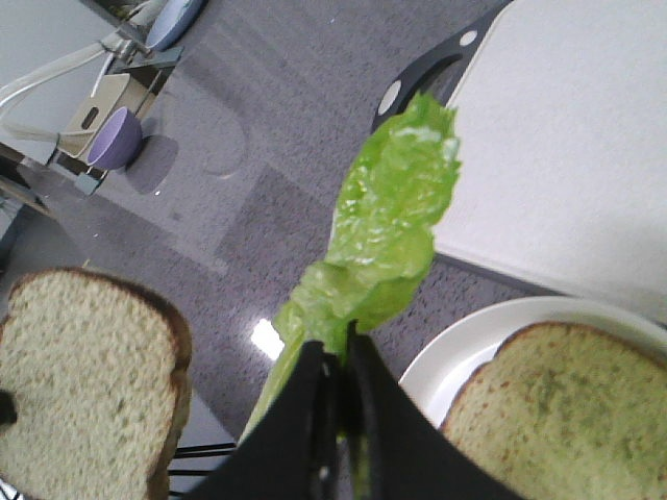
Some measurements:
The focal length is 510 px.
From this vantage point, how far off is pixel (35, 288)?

271 mm

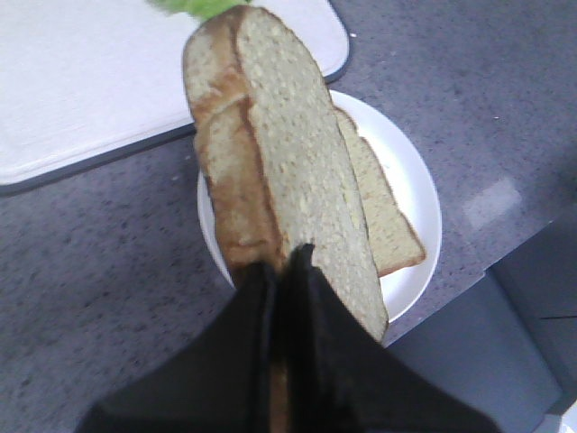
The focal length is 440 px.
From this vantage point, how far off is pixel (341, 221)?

158 mm

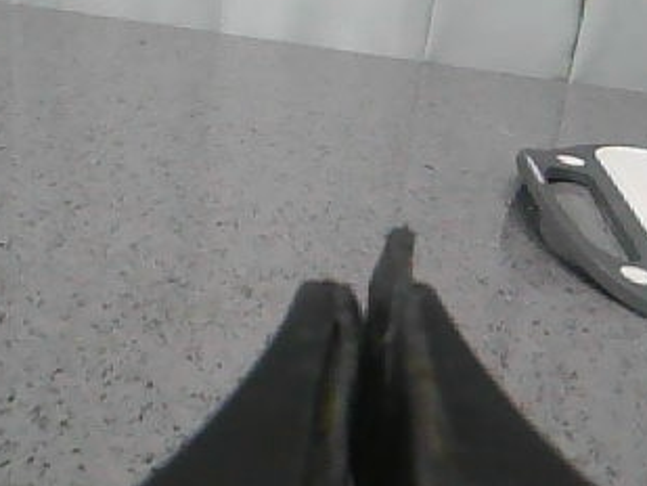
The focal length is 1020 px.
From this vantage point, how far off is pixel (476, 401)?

91 mm

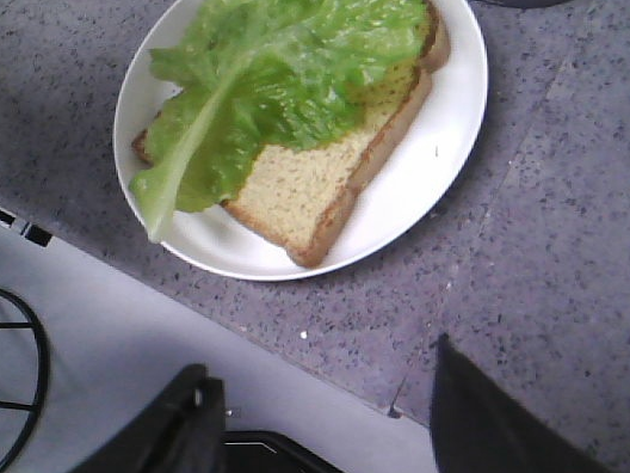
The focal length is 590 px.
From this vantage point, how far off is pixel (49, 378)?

1293 mm

